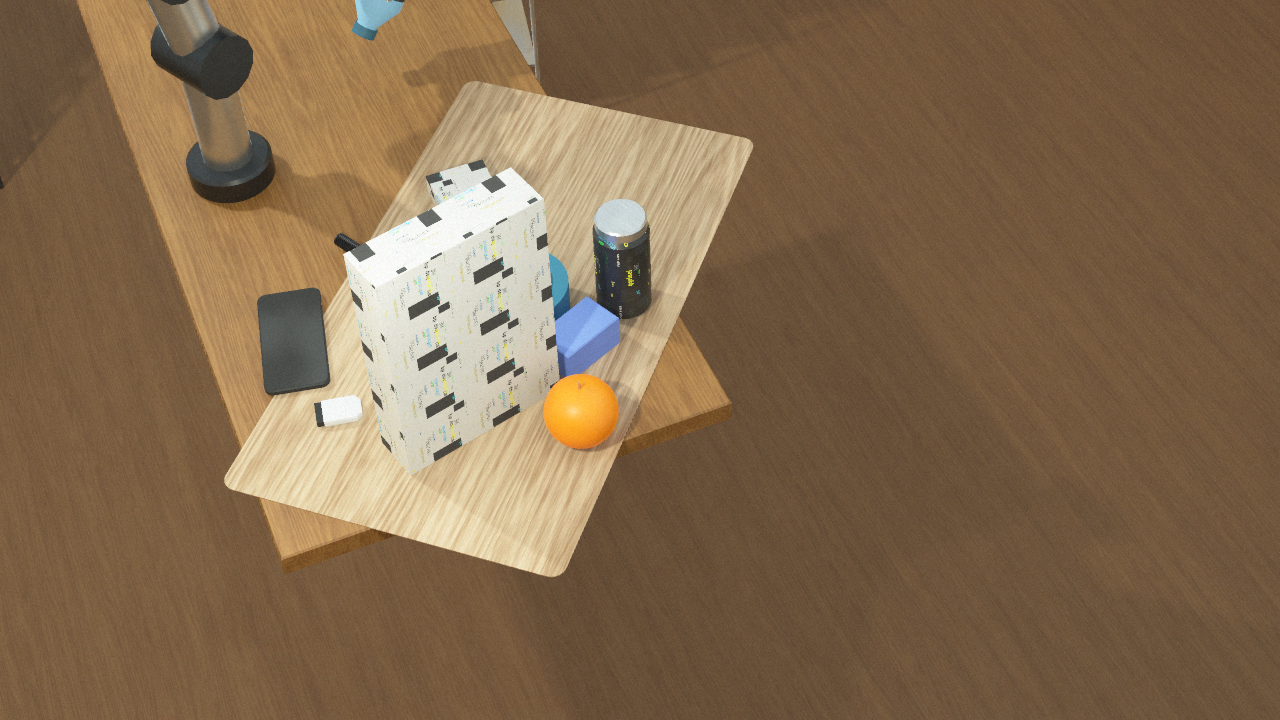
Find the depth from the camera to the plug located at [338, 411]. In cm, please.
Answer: 200
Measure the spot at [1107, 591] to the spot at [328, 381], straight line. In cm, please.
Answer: 139
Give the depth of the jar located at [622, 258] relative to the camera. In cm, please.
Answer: 201
